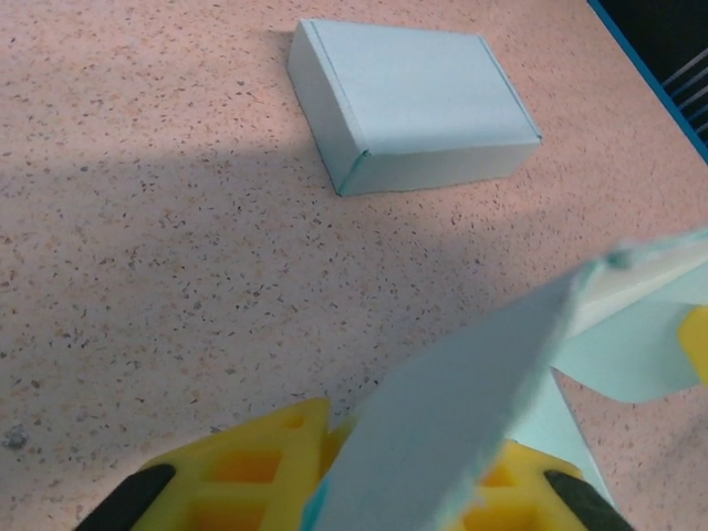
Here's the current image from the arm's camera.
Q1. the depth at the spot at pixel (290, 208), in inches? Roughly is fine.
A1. 10 in

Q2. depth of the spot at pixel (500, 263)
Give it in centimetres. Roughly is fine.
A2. 29 cm

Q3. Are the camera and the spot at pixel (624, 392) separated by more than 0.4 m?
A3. No

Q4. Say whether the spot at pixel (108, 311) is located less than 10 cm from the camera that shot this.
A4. No

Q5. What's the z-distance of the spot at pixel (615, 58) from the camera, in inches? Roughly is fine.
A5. 20 in

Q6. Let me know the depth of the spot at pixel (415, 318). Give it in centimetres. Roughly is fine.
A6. 25 cm

